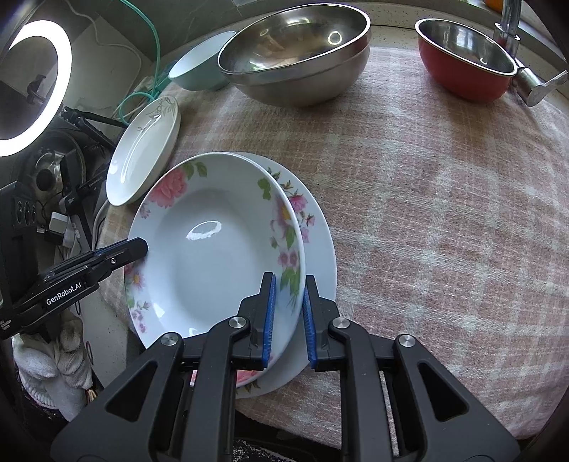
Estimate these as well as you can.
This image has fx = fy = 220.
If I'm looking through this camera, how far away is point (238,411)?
14.5 cm
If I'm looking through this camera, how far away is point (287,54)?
17.4 cm
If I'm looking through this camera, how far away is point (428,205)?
13.5 cm
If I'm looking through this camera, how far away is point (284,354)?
11.7 cm
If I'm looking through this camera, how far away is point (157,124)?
28.7 cm
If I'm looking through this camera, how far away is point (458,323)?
10.7 cm
